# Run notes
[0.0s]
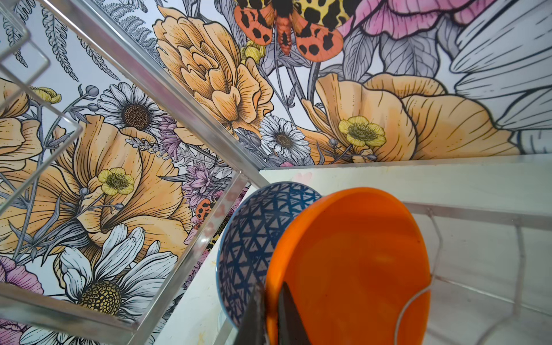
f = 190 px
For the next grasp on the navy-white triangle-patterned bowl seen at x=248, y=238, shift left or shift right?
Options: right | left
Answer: left
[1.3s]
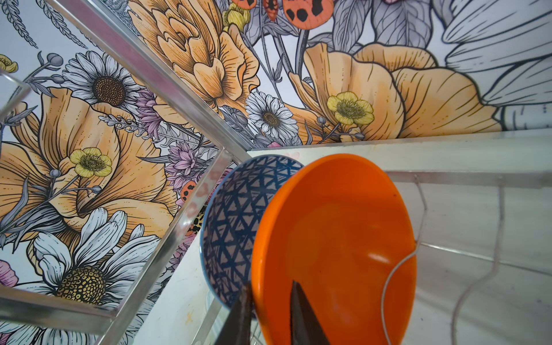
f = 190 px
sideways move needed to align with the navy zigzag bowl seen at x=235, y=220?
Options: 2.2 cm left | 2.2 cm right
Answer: 2.2 cm left
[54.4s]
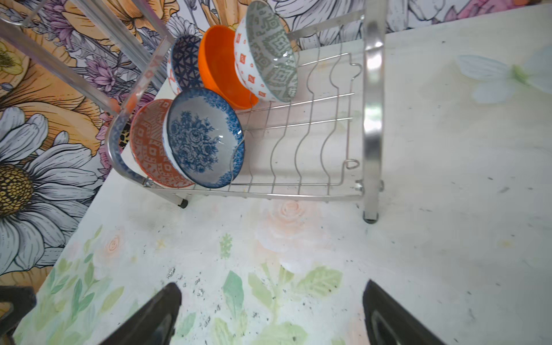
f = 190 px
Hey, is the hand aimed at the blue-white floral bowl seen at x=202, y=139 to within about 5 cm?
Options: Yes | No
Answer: No
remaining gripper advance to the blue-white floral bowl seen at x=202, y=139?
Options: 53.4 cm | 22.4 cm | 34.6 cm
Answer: 22.4 cm
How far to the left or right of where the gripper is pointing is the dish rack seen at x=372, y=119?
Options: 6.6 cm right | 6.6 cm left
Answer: 6.6 cm right
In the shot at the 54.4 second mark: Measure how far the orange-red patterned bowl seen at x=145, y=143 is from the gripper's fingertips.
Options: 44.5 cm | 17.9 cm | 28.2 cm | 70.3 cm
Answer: 28.2 cm
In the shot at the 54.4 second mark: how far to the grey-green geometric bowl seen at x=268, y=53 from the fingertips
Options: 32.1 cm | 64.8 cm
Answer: 32.1 cm
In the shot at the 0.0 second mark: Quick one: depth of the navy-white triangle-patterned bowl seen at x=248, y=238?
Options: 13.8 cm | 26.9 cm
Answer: 13.8 cm
